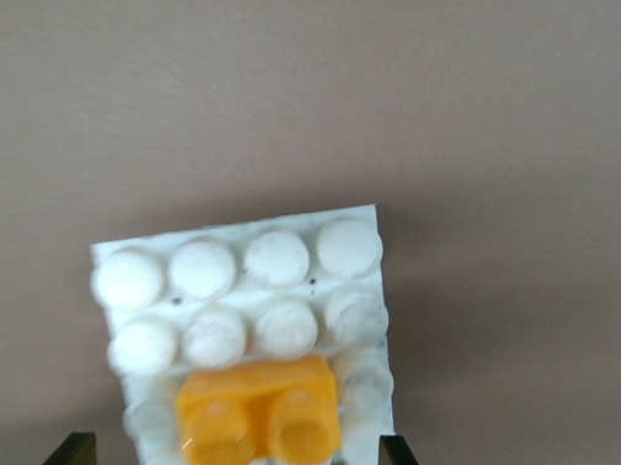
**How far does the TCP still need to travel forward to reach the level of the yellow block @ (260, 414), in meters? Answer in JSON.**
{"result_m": 0.022}

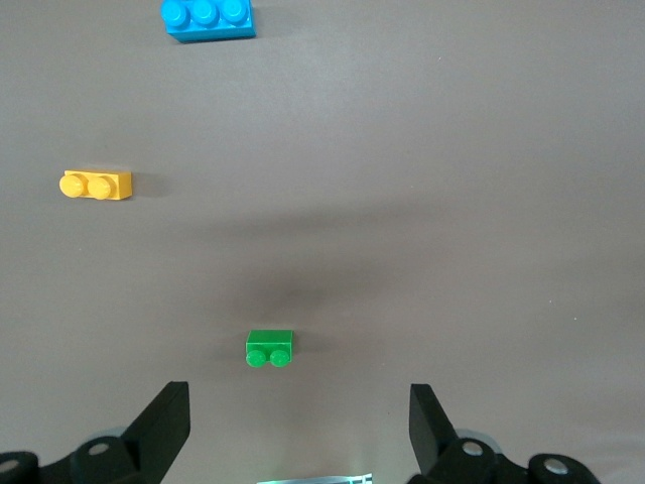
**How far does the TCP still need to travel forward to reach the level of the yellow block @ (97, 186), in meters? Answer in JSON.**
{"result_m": 0.299}

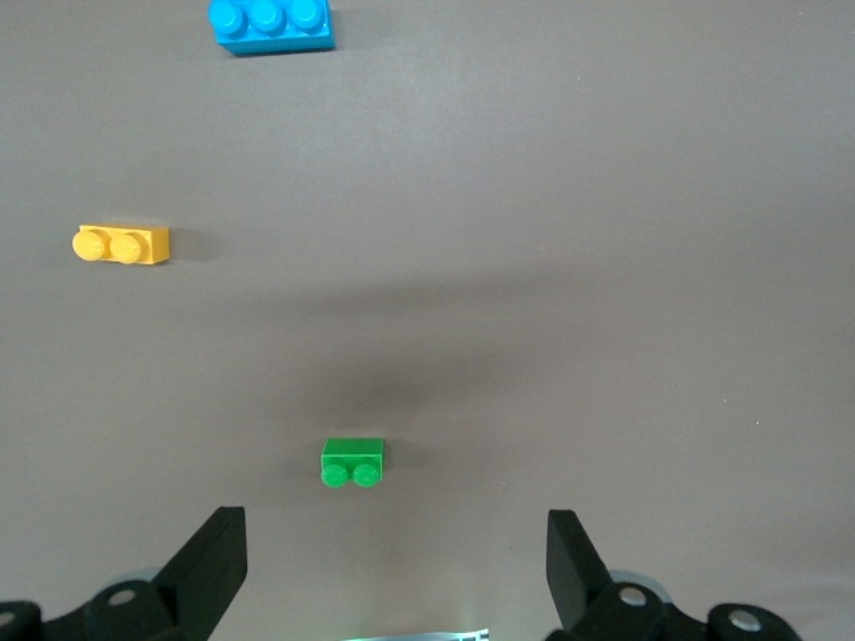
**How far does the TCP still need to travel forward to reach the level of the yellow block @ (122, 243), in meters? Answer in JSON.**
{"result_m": 0.297}

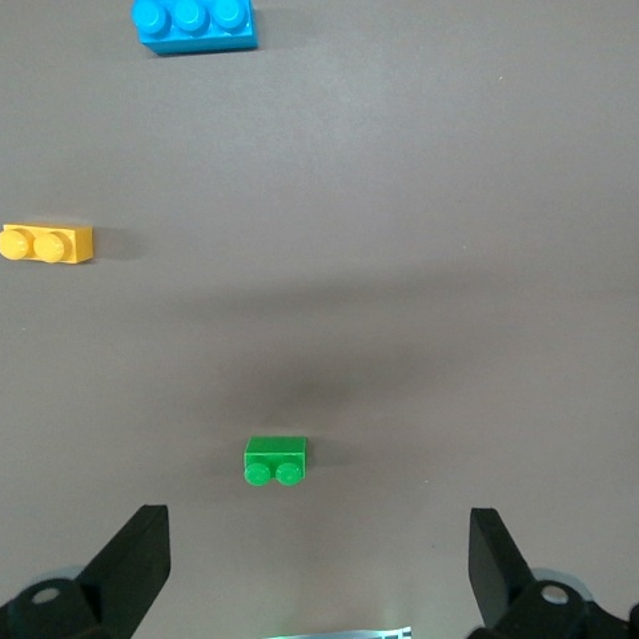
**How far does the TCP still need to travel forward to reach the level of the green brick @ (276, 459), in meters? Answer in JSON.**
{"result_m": 0.373}

